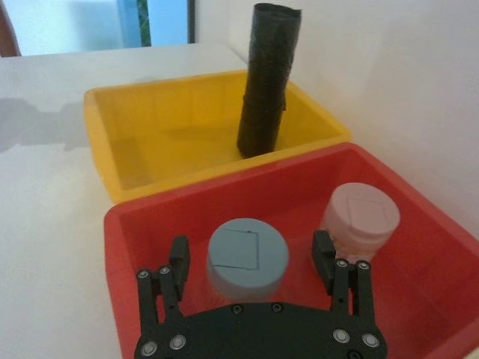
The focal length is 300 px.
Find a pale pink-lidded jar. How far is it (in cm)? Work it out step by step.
Location: (358, 218)
Edge pixels: (330, 199), (385, 242)
Apparent span = sqrt((385 - 330)^2 + (242 - 199)^2) = 70 px
Actual span ≈ 4.7 cm
Distance = focal length * actual span / apparent span = 300 * 4.7 / 70 = 20.1 cm
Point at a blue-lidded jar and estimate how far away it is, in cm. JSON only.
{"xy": [247, 254], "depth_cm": 17.7}
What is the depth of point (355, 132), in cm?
36.6
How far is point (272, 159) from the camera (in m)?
0.264
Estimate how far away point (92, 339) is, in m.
0.211
